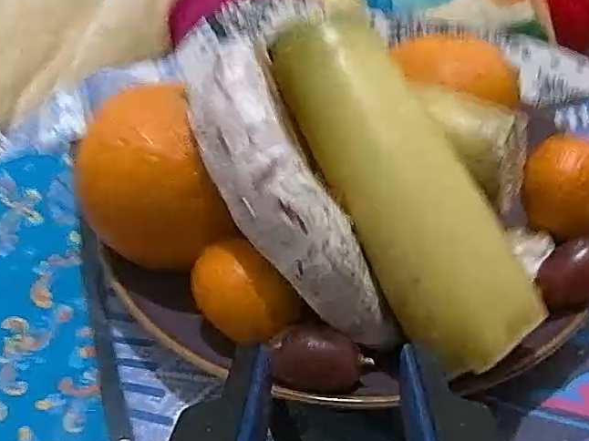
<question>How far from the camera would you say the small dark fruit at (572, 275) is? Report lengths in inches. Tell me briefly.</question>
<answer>The depth is 6.2 inches.</answer>
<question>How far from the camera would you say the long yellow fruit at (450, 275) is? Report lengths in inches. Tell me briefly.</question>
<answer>The depth is 5.2 inches.</answer>
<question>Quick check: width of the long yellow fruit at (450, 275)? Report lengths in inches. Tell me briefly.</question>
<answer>Around 1.3 inches across.</answer>
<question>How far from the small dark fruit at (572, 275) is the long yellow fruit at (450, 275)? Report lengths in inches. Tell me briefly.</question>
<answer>Looks like 2.0 inches.</answer>
